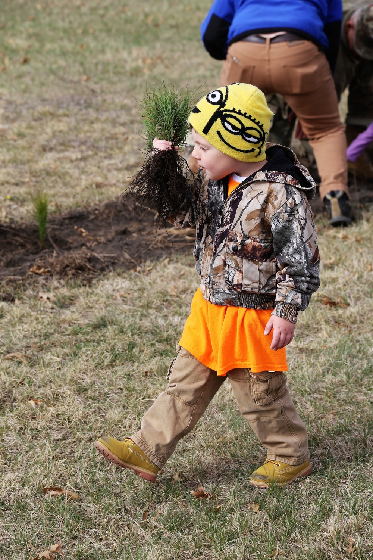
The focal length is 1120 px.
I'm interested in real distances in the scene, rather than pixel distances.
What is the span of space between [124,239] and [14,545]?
5.79 metres

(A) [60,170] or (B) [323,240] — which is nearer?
(B) [323,240]

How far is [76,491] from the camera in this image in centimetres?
514

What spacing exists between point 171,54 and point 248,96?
17968 mm

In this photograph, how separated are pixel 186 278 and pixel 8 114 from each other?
25.6ft

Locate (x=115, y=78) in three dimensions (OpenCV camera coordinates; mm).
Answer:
(-1207, -3419, 19031)

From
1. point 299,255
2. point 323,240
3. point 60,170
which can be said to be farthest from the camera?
point 60,170

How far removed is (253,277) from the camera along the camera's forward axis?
4.55 m

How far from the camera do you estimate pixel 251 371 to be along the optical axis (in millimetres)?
4676

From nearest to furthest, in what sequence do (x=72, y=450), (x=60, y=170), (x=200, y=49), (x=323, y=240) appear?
(x=72, y=450)
(x=323, y=240)
(x=60, y=170)
(x=200, y=49)

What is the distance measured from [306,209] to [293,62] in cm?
505

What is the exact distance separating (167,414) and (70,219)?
5.92 meters

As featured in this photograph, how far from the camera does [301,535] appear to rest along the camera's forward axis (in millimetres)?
4629

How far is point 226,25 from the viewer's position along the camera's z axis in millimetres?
9859

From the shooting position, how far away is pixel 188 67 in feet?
68.0

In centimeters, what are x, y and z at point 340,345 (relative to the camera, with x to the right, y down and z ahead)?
(99, 42, 717)

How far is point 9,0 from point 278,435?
24417 millimetres

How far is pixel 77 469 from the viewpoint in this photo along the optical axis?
5359mm

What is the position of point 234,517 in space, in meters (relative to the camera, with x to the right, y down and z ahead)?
(0.21, 1.02, 4.82)

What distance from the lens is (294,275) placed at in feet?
14.4

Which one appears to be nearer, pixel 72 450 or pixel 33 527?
pixel 33 527

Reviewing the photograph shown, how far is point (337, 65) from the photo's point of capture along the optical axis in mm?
11508
